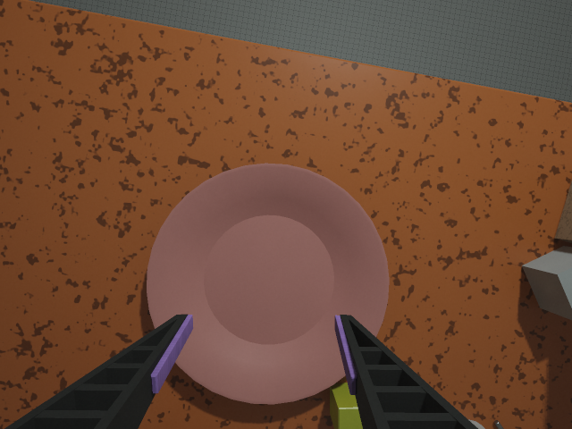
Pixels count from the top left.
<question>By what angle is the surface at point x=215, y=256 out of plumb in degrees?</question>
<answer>90</answer>
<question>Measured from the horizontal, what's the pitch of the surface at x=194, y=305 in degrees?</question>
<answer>22</answer>
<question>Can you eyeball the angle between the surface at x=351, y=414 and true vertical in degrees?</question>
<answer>90</answer>
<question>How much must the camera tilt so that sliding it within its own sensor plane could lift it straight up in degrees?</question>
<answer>87</answer>
